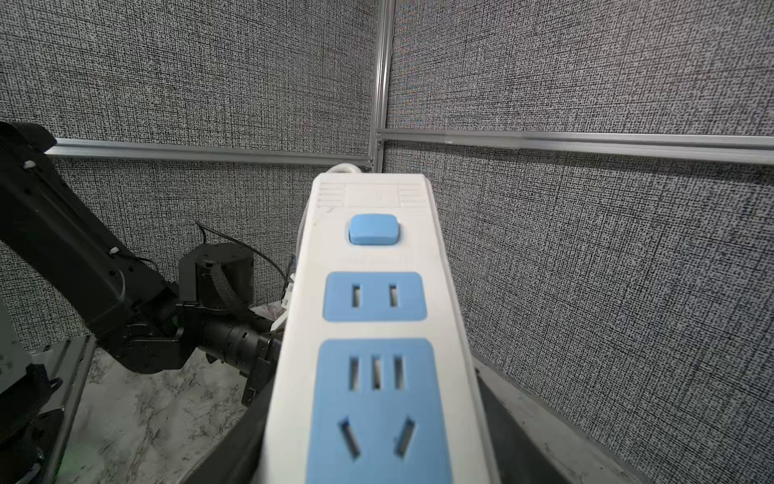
### Locate the power strip in 3D relative to the camera. Output x, y, z in cm, where the axes are x right, y down, z forward.
(0.0, 4.6, 7.6)

### Give three numbers, x, y, z, in cm: the position of the blue button relative to the camera, with axes x right, y down, z forward.
(-0.1, -0.2, 11.1)

